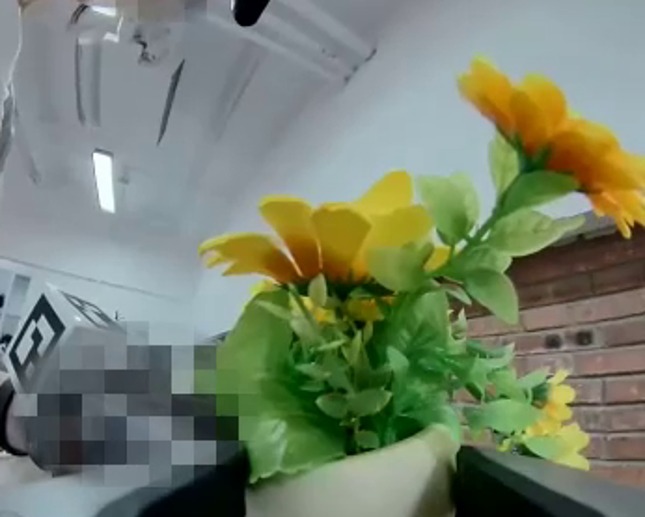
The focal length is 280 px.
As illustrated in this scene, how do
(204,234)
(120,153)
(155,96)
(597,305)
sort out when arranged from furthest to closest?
1. (204,234)
2. (120,153)
3. (155,96)
4. (597,305)

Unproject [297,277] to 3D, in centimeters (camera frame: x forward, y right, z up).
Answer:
(8.6, -0.8, -0.5)

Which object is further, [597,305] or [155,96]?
[155,96]

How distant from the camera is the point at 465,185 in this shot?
0.294 feet

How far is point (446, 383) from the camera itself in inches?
3.27

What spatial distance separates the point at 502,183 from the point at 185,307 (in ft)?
14.218

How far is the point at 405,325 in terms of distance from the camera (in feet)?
0.279

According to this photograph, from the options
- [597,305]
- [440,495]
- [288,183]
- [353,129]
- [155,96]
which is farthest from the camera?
[155,96]

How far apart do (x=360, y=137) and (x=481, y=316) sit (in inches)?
35.87

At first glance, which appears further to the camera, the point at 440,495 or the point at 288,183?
the point at 288,183

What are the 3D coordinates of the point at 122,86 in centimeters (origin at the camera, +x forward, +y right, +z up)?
(195.3, -161.0, 143.7)

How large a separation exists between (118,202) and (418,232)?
13.993 feet

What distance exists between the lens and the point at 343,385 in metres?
0.077

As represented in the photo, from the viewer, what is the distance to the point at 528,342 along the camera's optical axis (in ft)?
1.767

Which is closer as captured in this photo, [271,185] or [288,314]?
[288,314]

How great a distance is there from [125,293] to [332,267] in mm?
4365

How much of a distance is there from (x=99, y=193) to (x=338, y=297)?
3.763m

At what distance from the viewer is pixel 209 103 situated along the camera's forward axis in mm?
2214

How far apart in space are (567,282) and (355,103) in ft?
4.117

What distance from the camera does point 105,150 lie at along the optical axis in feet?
8.295

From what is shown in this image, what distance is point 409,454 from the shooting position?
0.064m

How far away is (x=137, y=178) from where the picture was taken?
2990mm

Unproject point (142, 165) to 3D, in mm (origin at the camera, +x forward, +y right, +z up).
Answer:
(2815, -1916, 1047)
